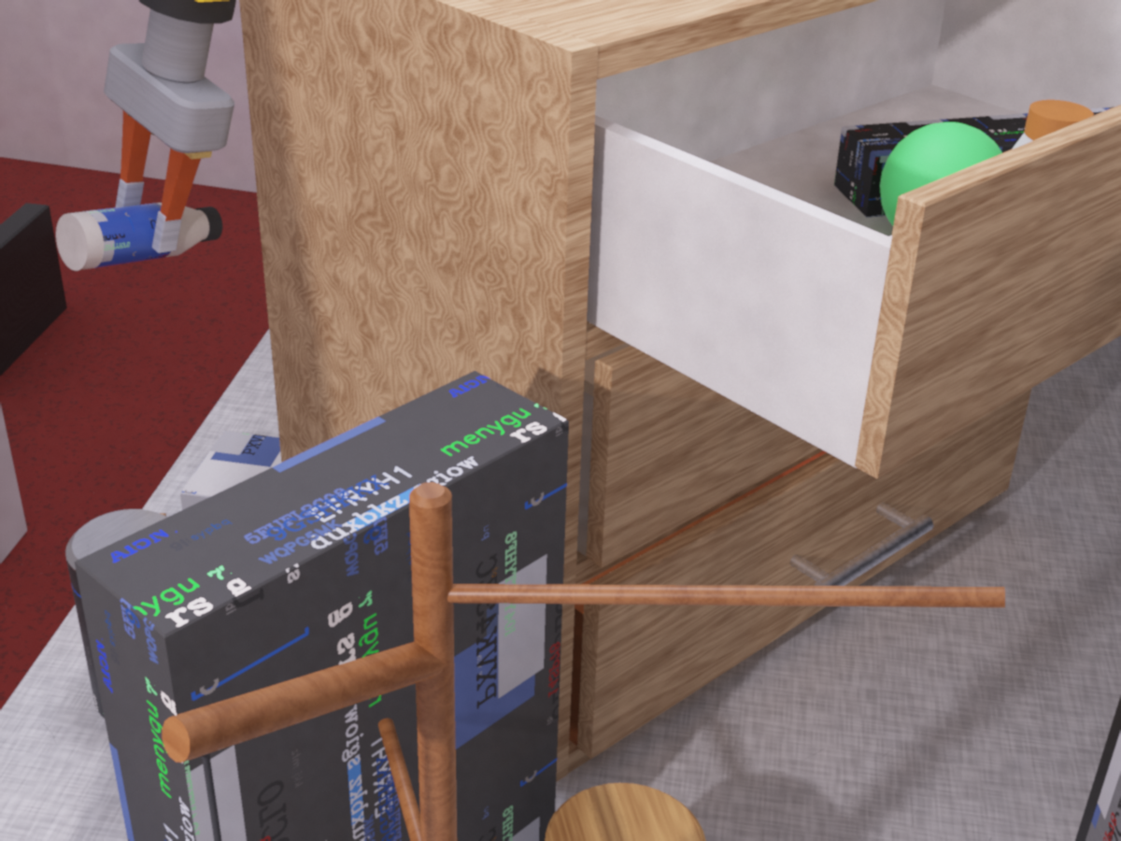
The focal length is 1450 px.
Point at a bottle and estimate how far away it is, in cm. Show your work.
Pixel: (128, 235)
Endpoints: (57, 244), (221, 220)
Size in pixels = sqrt((221 - 57)^2 + (244 - 220)^2) = 166 px
Physical size ≈ 14.4 cm
Depth = focal length * physical size / size in pixels = 1450 * 14.4 / 166 = 125.8 cm
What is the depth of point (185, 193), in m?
1.196
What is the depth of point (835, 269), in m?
0.576
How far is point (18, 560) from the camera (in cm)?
241.9
